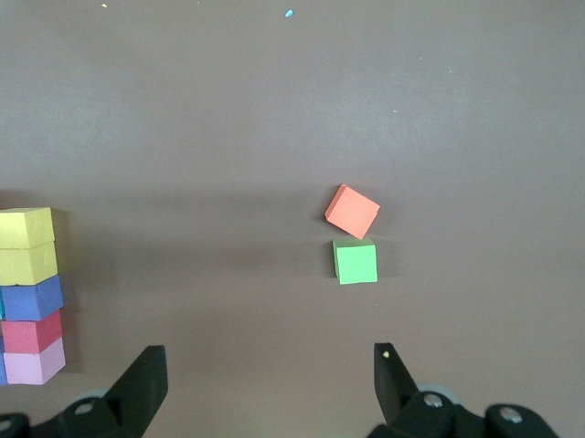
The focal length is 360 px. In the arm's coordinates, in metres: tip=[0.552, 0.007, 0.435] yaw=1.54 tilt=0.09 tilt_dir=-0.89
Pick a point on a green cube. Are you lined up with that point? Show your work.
Green cube: at (354, 255)
Spot straight below the gripper: (302, 211)
Error right in the image ≈ 0.080 m
Error up in the image ≈ -0.060 m
Image right, in the arm's axes = (cos(yaw), sin(yaw)) = (cos(1.54), sin(1.54)) = (0.031, 1.000)
Image up, in the arm's axes = (-sin(yaw), cos(yaw)) = (-1.000, 0.031)
Move = error right · image right + error up · image up = 0.080 · (0.031, 1.000) + (-0.060) · (-1.000, 0.031) = (0.062, 0.078) m
Goal = tip + move = (0.552, 0.007) + (0.062, 0.078) = (0.614, 0.085) m
Length of the move = √(0.062² + 0.078²) = 0.100 m
Lined up (within 0.02 m)? 0.100 ≥ 0.02, so no
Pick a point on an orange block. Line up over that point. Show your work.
Orange block: at (352, 212)
Spot straight below the gripper: (302, 211)
Error right in the image ≈ 0.076 m
Error up in the image ≈ 0.007 m
Image right, in the arm's axes = (cos(yaw), sin(yaw)) = (cos(1.54), sin(1.54)) = (0.031, 1.000)
Image up, in the arm's axes = (-sin(yaw), cos(yaw)) = (-1.000, 0.031)
Move = error right · image right + error up · image up = 0.076 · (0.031, 1.000) + 0.007 · (-1.000, 0.031) = (-0.005, 0.076) m
Goal = tip + move = (0.552, 0.007) + (-0.005, 0.076) = (0.547, 0.083) m
Length of the move = √((-0.005)² + 0.076²) = 0.076 m
Lined up to begin with (within 0.02 m)? 0.076 ≥ 0.02, so no
